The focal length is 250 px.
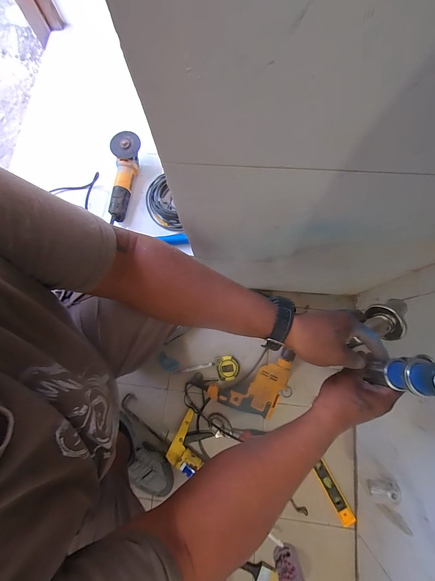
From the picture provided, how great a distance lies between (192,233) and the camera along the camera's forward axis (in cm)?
42.3

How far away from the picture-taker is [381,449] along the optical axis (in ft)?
1.913

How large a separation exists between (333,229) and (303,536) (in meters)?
0.807

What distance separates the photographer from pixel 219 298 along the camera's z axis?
31.9 cm

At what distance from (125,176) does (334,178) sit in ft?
2.514

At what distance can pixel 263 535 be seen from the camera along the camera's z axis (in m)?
0.281

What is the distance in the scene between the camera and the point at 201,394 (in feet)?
2.513

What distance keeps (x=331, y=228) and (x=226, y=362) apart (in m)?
0.494

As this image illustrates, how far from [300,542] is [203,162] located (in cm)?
93.4

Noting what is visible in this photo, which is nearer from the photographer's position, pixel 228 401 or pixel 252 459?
pixel 252 459

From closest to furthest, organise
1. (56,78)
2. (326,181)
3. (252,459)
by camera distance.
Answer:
(326,181) → (252,459) → (56,78)

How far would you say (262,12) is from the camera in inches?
5.16

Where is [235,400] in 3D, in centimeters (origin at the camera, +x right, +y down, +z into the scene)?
(5.2, 31.6, 72.4)

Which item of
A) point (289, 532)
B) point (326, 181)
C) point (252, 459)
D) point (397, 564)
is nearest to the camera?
point (326, 181)

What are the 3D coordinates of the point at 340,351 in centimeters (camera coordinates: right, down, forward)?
(15.3, 7.6, 31.3)

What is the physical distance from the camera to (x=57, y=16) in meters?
1.029

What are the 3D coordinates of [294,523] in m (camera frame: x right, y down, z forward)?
(0.209, 0.635, 0.686)

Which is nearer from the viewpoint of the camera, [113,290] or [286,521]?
[113,290]

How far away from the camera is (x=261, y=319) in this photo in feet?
1.035

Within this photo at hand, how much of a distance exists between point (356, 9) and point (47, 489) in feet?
1.296

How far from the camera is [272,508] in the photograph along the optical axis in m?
0.291

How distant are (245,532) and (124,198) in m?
0.882

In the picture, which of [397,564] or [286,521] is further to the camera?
[286,521]
